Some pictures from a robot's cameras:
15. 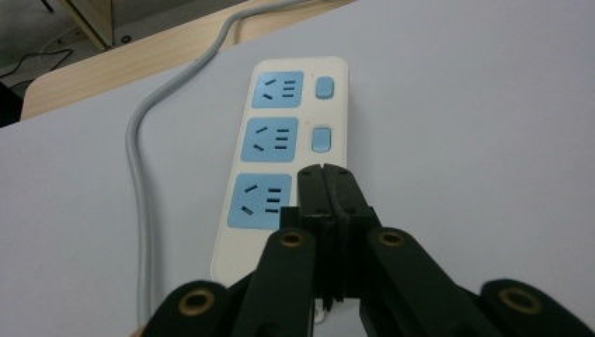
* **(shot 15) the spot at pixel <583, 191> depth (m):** 0.183
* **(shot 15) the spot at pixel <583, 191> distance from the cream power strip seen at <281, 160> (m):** 0.184
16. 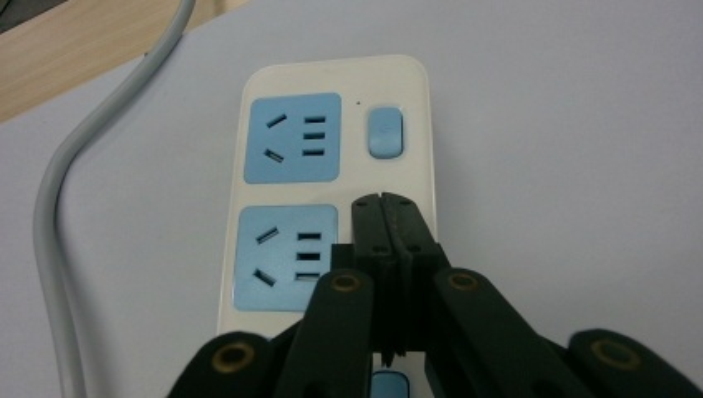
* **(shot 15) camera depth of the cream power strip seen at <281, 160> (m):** 0.185
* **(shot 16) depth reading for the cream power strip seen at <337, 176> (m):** 0.121
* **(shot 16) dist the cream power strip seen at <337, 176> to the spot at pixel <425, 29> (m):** 0.096
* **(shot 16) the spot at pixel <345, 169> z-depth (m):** 0.121
